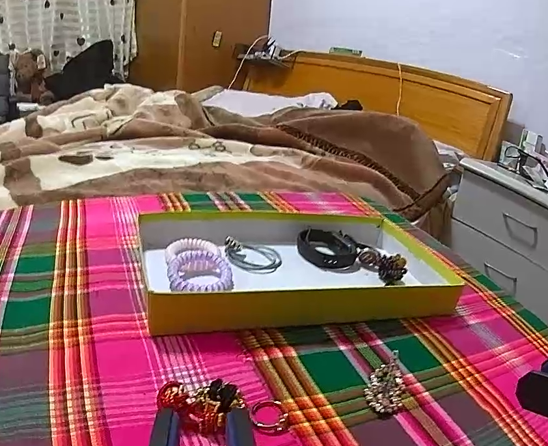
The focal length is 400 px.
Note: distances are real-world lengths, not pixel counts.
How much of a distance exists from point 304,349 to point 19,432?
7.48 inches

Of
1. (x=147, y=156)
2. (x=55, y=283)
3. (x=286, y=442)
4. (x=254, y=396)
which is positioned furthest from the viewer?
(x=147, y=156)

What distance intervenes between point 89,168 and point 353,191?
57.5cm

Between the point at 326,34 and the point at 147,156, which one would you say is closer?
the point at 147,156

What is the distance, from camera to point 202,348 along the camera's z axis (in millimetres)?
247

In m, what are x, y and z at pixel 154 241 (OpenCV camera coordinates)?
(-0.114, 0.016, 0.373)

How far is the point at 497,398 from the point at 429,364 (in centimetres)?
6.2

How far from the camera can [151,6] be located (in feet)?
7.080

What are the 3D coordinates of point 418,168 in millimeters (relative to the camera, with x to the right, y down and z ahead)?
(383, -158, 1010)

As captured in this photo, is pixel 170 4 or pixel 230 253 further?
pixel 170 4

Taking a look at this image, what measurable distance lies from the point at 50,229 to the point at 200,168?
50.2cm

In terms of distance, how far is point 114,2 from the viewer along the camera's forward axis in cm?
228.9

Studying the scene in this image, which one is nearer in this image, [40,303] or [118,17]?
[40,303]

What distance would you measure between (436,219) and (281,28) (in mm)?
1610

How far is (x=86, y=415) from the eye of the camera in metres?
0.176

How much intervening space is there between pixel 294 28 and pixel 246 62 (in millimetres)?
336

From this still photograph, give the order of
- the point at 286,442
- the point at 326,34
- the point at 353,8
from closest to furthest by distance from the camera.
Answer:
the point at 286,442, the point at 353,8, the point at 326,34

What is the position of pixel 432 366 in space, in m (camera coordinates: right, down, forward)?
(0.123, 0.100, 0.273)

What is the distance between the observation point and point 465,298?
387mm

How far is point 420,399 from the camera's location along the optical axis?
237mm

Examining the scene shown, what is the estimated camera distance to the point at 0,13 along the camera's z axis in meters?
1.857

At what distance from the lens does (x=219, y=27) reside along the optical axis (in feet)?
6.705

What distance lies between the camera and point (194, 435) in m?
0.181
